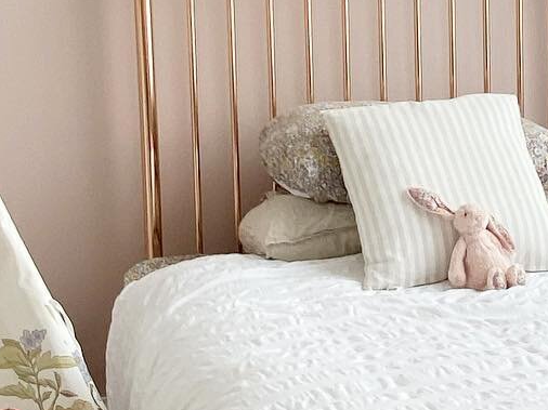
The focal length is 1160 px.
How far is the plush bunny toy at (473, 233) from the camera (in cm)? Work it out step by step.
Endpoints: (407, 190), (523, 284)
Physical span ≈ 26.9 cm
Apparent span = √((523 − 407)² + (284 − 190)²) = 149 px
Distance = focal length × physical span / apparent span = 1160 × 26.9 / 149 = 209.4 cm
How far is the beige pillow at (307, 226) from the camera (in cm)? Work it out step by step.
Endpoints: (239, 226), (357, 227)
Physical span ≈ 23.6 cm
Apparent span = √((357 − 239)² + (227 − 226)²) = 118 px
Distance = focal length × physical span / apparent span = 1160 × 23.6 / 118 = 232.0 cm
